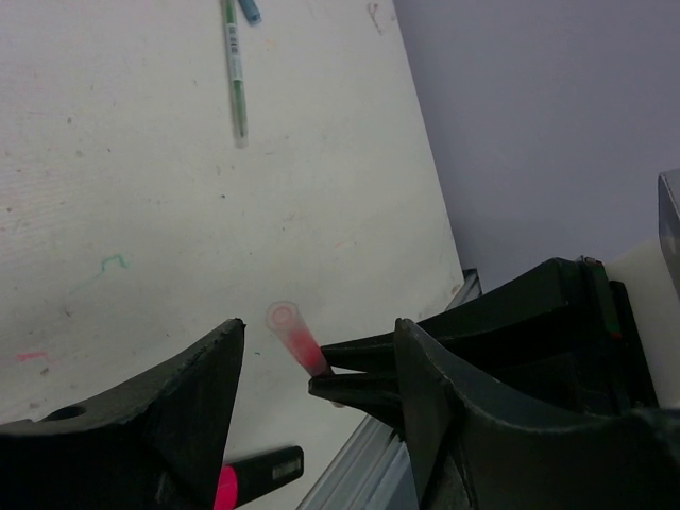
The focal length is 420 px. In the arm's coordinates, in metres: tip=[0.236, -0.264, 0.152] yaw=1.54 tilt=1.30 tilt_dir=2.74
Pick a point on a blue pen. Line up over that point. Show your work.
Blue pen: pixel (253, 18)
Where the gripper would land: (121, 343)
Gap right in the image ~ 0.067 m
Gap up in the image ~ 0.282 m
Image right, in the arm's axes = (cos(yaw), sin(yaw)) = (cos(1.54), sin(1.54)) = (0.031, 1.000)
Image up, in the arm's axes = (-sin(yaw), cos(yaw)) = (-1.000, 0.031)
Move = gap right * image right + gap up * image up = 0.067 * (0.031, 1.000) + 0.282 * (-1.000, 0.031) = (-0.280, 0.076) m
New position = tip + move = (0.236, -0.264) + (-0.280, 0.076) = (-0.044, -0.188) m
Length of the move = sqrt((-0.280)**2 + 0.076**2) = 0.290 m
Lined up already (within 0.02 m)? 0.290 >= 0.02, so no
